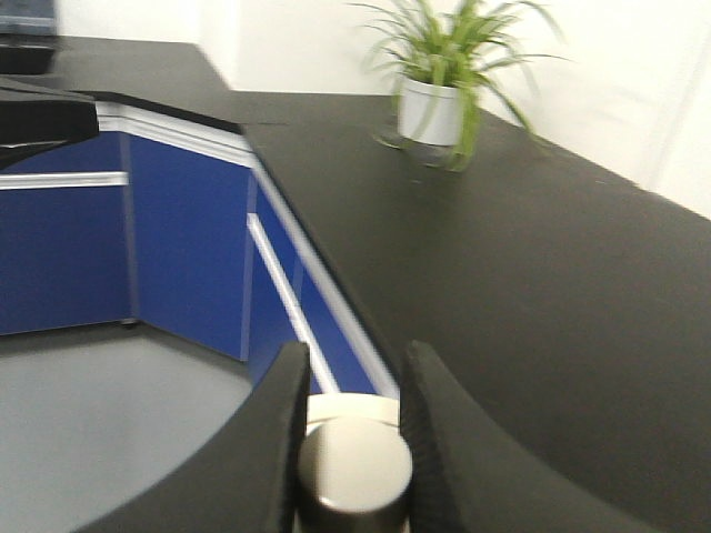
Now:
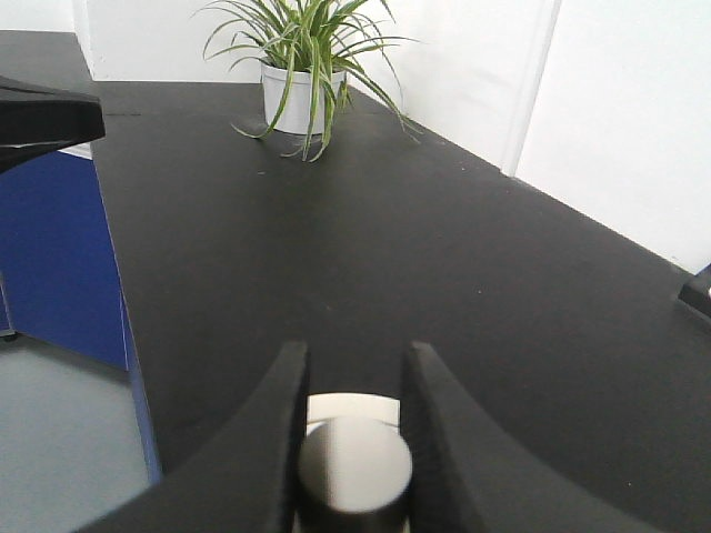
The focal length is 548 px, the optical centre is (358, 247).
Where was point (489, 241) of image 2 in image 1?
[657, 255]
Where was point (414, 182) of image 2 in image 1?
[562, 195]
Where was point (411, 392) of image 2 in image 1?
on the gripper
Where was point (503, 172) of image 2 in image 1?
[640, 187]
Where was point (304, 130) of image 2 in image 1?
[443, 141]
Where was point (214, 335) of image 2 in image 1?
[445, 330]
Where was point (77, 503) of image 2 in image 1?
hidden
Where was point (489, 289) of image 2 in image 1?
[676, 301]
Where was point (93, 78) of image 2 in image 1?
[232, 88]
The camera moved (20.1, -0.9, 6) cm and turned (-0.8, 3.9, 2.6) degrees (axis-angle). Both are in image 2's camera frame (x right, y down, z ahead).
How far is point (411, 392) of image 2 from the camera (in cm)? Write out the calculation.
Match in image 1: it moves with the camera, so can't triangulate
Depth by eye ≈ 10.7 cm
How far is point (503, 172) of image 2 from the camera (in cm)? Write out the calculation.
Match in image 1: (640, 187)
Lens distortion: small
Corrected for the turn = (640, 187) rotated by (0.8, -3.9, -2.6) degrees = (592, 170)
Parallax in x = 592 - 503 = 89 px
Pixels from centre = 592 - 358 = 234 px
Depth = (focal length · move right - pixels from centre · move ahead) / parallax = (548 · 20.1 - 234 · 6) / 89 = (11014.8 - 1404) / 89 = 9610.8 / 89 = 108.0 cm
